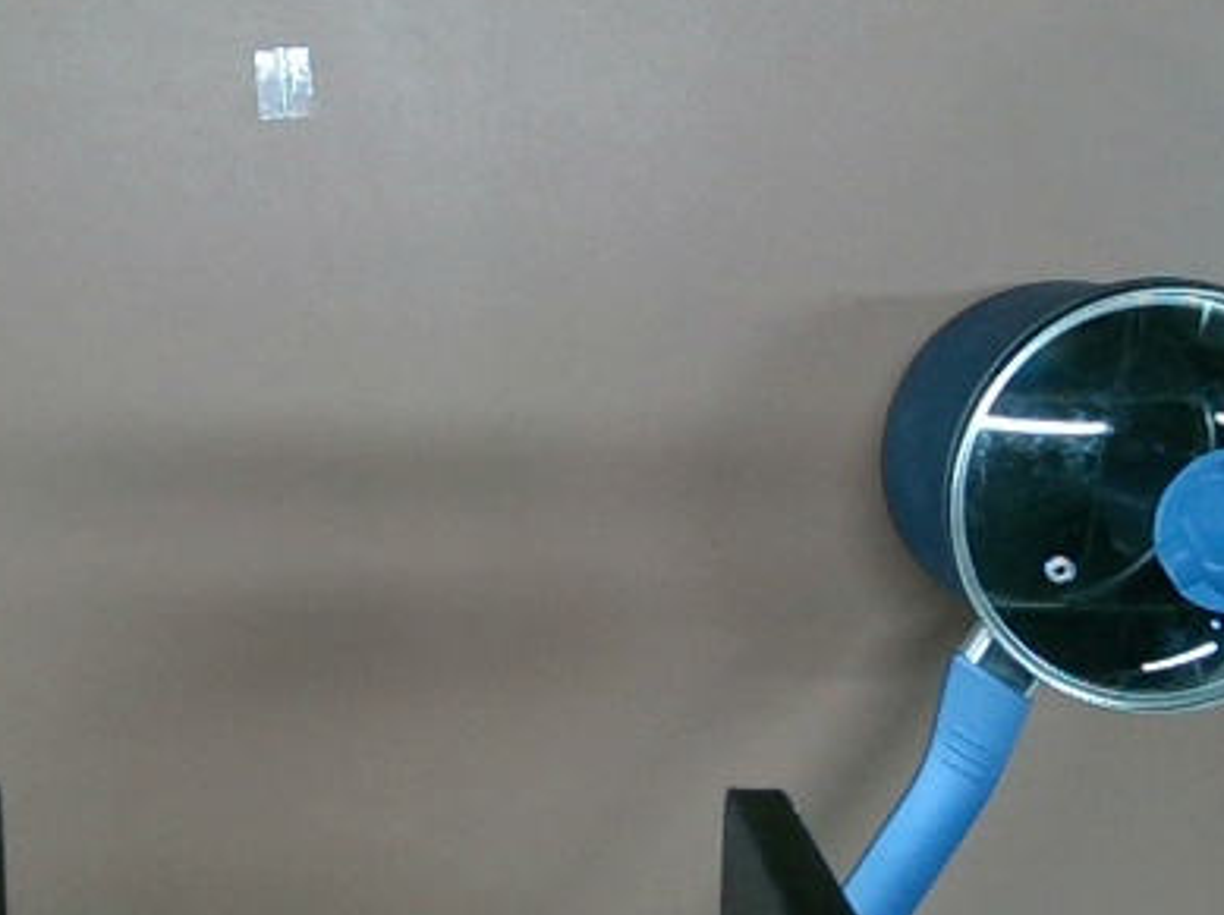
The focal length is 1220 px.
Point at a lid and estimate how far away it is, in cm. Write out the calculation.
Location: (1165, 454)
Endpoints: (1161, 284), (1161, 709)
Size in pixels = 709 - 284 = 425 px
True size ≈ 17.0 cm
Depth = focal length · true size / size in pixels = 1220 · 17.0 / 425 = 48.8 cm
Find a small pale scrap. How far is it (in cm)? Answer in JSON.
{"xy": [284, 77], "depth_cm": 53.5}
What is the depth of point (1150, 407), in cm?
47.3
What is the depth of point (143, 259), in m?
0.542
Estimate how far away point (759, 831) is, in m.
0.136
